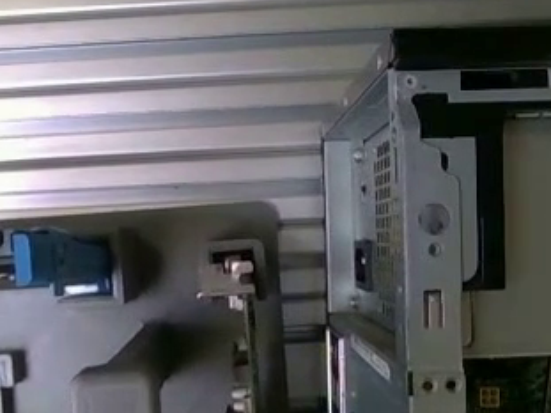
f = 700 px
Depth estimate for the point at (342,165), please. Measure in m. 0.374 m.
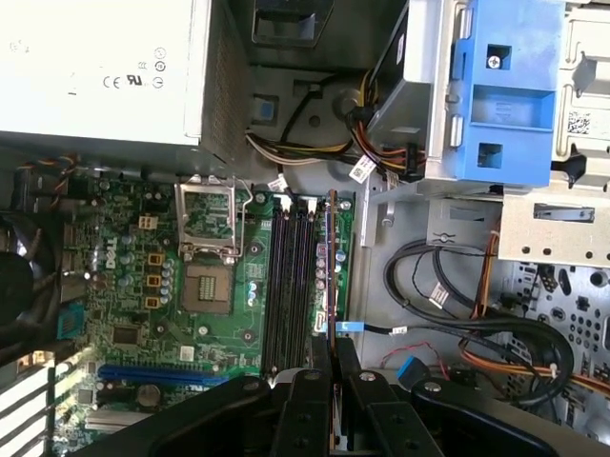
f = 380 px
Depth estimate for the point at (583,167), please. Measure in m. 0.170 m.
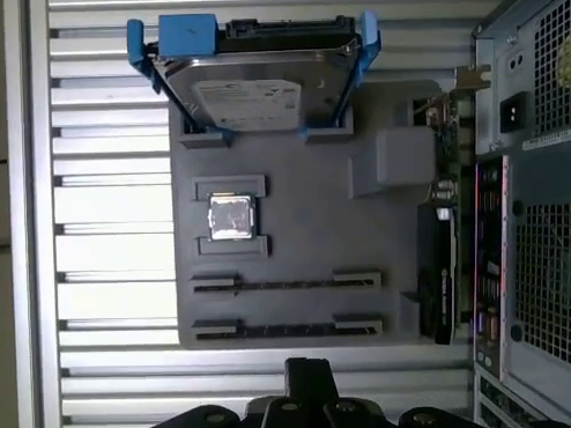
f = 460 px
Depth estimate for the point at (81,267), please. Measure in m. 0.365 m.
